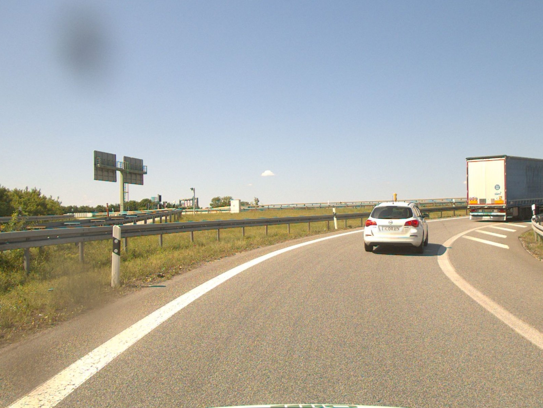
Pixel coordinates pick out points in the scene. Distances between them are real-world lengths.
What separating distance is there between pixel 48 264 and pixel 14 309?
167 inches

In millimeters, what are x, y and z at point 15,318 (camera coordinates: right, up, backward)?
(-3254, -1386, -7057)

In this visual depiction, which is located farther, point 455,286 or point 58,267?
point 58,267

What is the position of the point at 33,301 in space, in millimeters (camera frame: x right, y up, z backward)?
(-3471, -1348, -8088)

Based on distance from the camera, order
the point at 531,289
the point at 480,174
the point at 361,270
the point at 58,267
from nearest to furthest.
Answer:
1. the point at 531,289
2. the point at 58,267
3. the point at 361,270
4. the point at 480,174

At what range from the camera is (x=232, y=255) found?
1531cm

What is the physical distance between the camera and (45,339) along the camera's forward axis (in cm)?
618

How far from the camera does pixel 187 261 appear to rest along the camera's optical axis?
1310 centimetres

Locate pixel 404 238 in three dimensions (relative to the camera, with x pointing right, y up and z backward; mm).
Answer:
(3760, -931, -15428)

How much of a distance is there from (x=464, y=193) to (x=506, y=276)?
80.0 feet

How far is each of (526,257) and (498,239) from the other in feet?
21.4

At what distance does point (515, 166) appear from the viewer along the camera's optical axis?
3515cm

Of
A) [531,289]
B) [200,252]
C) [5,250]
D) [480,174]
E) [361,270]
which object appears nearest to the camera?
[5,250]

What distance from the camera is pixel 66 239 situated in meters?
11.6

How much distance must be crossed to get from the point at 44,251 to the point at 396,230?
30.2 ft

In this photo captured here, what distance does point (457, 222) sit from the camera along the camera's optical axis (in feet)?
113

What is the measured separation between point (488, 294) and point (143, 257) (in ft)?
27.4

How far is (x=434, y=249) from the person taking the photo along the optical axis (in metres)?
18.0

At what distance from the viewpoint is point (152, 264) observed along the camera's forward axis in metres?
12.7

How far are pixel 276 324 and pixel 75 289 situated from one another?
350cm

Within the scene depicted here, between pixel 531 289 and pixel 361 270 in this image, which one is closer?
pixel 531 289

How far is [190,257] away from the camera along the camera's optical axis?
47.0 feet

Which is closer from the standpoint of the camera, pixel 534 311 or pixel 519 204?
pixel 534 311
